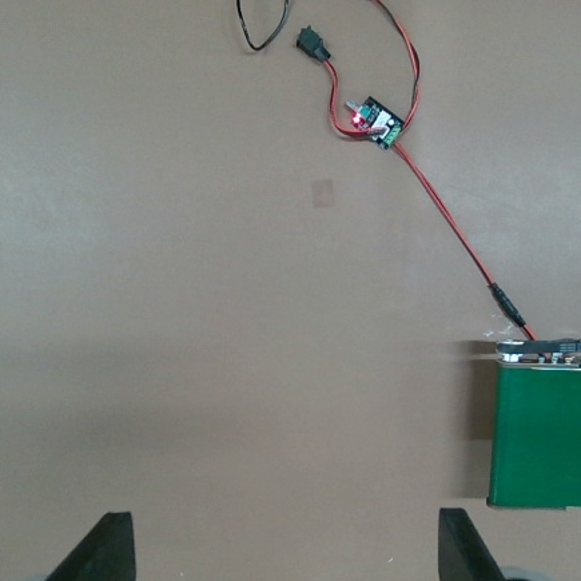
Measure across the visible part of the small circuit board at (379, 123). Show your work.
True span ≈ 6.4 cm
Opposite edges: (349, 102), (396, 136)
Apparent span = √((396 − 349)² + (136 − 102)²) = 58 px
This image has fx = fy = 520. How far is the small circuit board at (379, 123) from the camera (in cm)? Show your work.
Distance from the camera = focal length × true span / apparent span = 520 × 6.4 / 58 = 57.4 cm
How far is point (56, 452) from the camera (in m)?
0.591
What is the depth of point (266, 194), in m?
0.567
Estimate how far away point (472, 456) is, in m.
0.610
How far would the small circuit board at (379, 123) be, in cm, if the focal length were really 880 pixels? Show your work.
Distance from the camera = focal length × true span / apparent span = 880 × 6.4 / 58 = 97.1 cm
